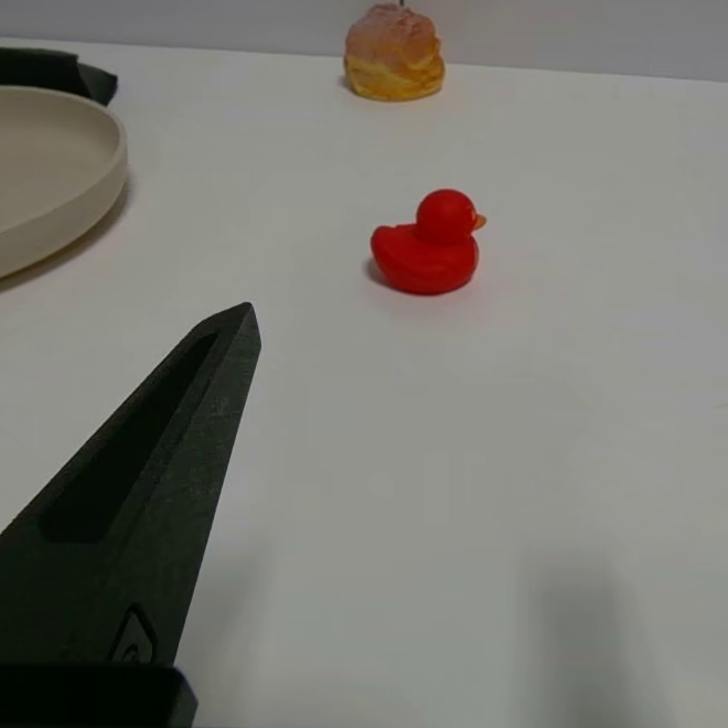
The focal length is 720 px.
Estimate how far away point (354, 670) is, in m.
0.198
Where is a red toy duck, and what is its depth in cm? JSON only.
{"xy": [429, 243], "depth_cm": 33.9}
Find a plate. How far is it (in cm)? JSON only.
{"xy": [32, 154], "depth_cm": 42.3}
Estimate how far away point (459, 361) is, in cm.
30.6
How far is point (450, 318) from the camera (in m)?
0.328
